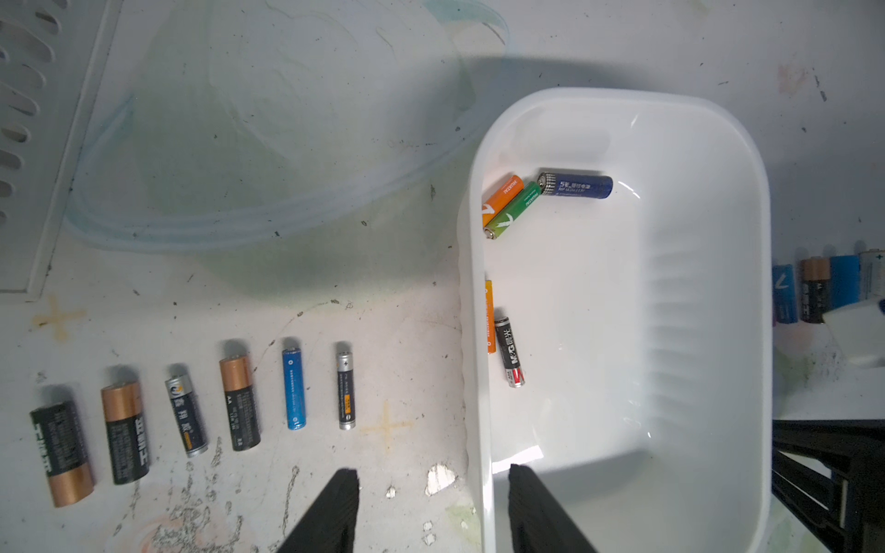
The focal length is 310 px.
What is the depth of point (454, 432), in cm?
20.3
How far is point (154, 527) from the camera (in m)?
0.176
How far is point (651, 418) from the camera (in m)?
0.223
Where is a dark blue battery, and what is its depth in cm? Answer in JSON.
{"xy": [574, 185], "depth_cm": 19.8}
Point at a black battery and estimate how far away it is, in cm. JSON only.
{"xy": [510, 351], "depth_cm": 19.5}
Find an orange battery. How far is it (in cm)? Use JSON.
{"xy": [503, 196], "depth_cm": 19.2}
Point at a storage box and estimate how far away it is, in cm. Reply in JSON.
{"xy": [671, 311], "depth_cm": 21.5}
